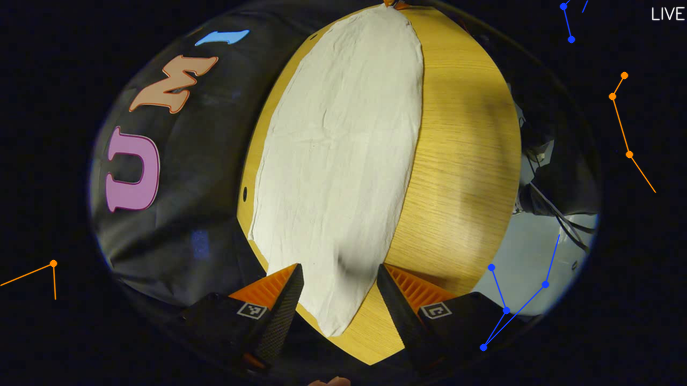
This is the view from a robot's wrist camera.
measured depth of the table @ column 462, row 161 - 89 mm
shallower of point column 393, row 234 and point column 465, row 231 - point column 465, row 231
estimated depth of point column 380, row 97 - 132 mm
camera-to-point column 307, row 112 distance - 230 mm
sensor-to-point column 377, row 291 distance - 126 mm
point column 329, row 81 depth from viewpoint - 198 mm
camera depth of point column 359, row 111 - 149 mm
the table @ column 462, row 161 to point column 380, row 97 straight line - 100 mm
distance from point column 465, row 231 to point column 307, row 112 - 258 mm
